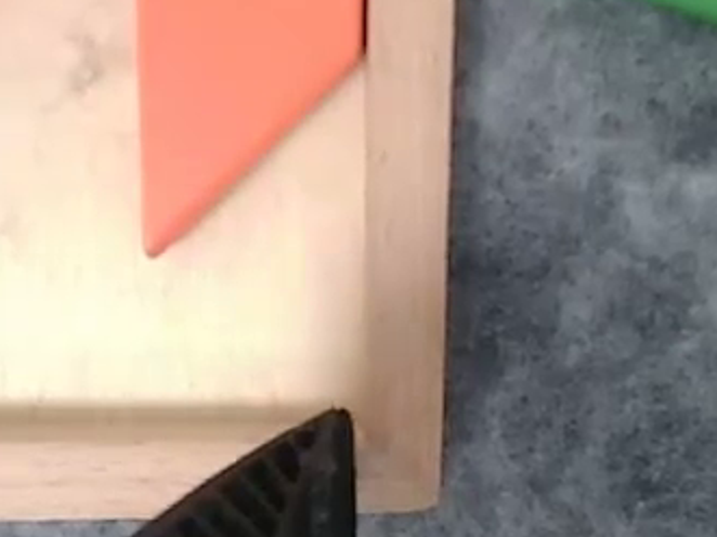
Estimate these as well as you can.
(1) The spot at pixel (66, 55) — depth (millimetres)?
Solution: 121 millimetres from the camera.
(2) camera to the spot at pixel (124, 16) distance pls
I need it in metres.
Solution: Approximately 0.119 metres.
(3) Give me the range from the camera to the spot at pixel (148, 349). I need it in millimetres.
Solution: 127 millimetres.
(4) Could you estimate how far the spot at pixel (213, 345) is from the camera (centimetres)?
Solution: The camera is 12.7 centimetres from the spot at pixel (213, 345).
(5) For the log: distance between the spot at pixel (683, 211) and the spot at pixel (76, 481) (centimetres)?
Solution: Best guess: 8.4 centimetres.
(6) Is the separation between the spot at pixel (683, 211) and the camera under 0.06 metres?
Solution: no
